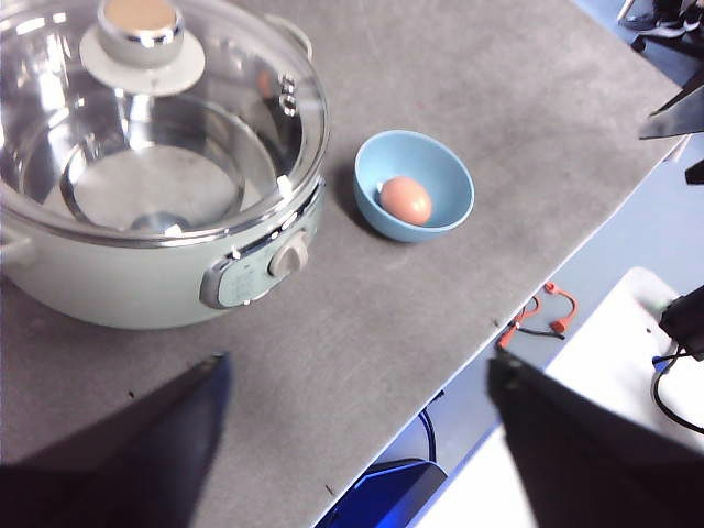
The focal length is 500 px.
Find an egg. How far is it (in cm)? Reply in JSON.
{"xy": [404, 198], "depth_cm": 46.5}
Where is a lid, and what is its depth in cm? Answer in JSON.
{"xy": [165, 123], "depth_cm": 41.9}
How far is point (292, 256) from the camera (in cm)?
34.6
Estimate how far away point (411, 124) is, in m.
0.582
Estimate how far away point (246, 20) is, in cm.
39.6
